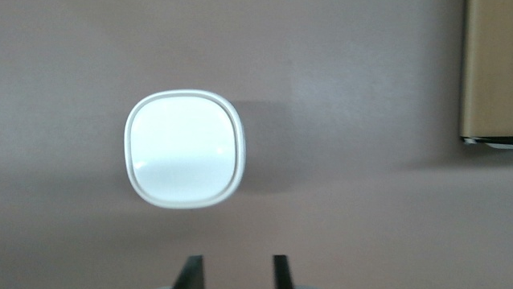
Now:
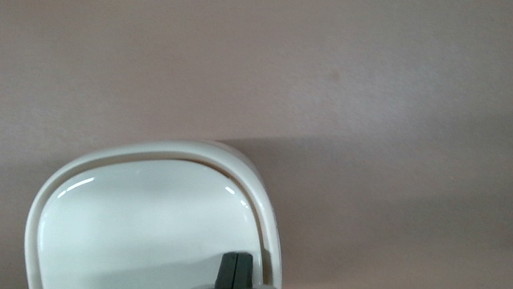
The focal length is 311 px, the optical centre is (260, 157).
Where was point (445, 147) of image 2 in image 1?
[357, 108]
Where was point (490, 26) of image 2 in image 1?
[383, 35]
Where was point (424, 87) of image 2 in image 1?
[344, 70]
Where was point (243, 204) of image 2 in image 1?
[230, 115]
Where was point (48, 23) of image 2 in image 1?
[113, 25]
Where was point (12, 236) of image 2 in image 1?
[84, 160]
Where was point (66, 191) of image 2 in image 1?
[147, 108]
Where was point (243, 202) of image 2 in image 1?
[231, 115]
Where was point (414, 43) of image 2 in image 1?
[338, 44]
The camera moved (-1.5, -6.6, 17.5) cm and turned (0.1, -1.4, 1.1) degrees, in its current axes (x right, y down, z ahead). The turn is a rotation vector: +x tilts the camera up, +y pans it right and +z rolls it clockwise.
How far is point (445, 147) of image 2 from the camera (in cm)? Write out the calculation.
In image 1: (357, 108)
Lens distortion: small
With the camera's turn undone = (357, 108) rotated by (-0.1, 1.4, -1.1) degrees = (364, 106)
Shift in x = 364 − 445 = -81 px
Pixels from centre = 364 − 260 = 104 px
Depth = (focal length × move right − pixels from centre × move ahead) / shift = (311 × (-1.5) − 104 × 17.5) / (-81) = (-466.5 − 1820) / (-81) = -2286.5 / (-81) = 28.2 cm
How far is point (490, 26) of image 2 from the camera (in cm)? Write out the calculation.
In image 1: (383, 35)
Lens distortion: small
With the camera's turn undone = (383, 35) rotated by (-0.1, 1.4, -1.1) degrees = (389, 32)
Shift in x = 389 − 490 = -101 px
Pixels from centre = 389 − 260 = 129 px
Depth = (focal length × move right − pixels from centre × move ahead) / shift = (311 × (-1.5) − 129 × 17.5) / (-101) = (-466.5 − 2257.5) / (-101) = -2724 / (-101) = 27.0 cm
